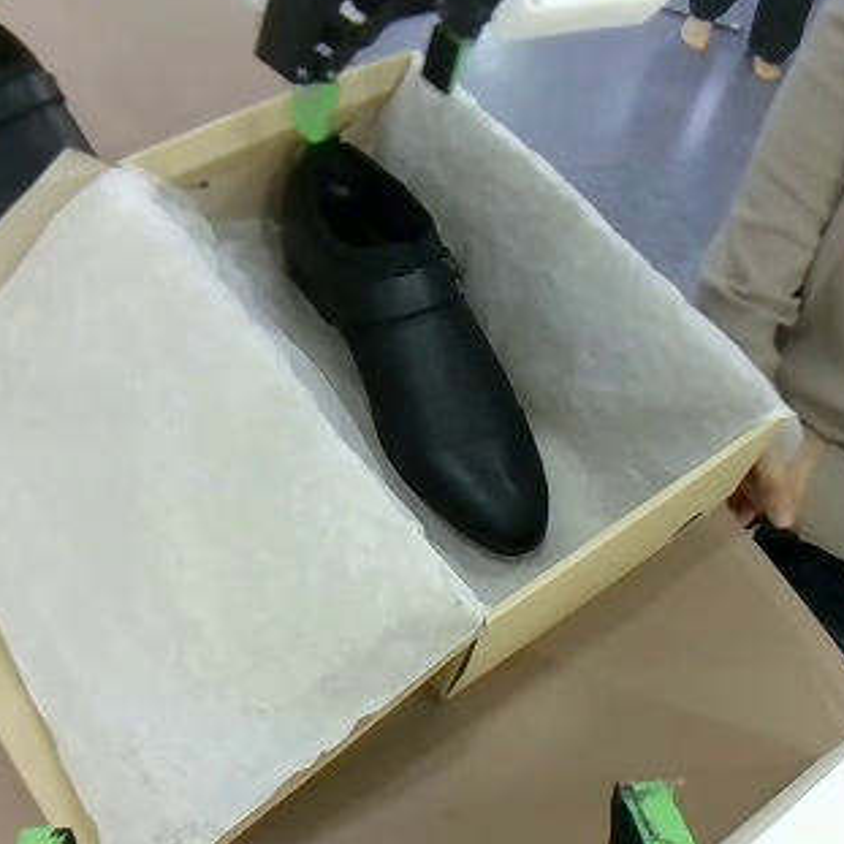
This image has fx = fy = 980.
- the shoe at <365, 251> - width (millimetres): 71
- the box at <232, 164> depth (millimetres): 555
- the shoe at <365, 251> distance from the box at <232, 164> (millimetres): 111
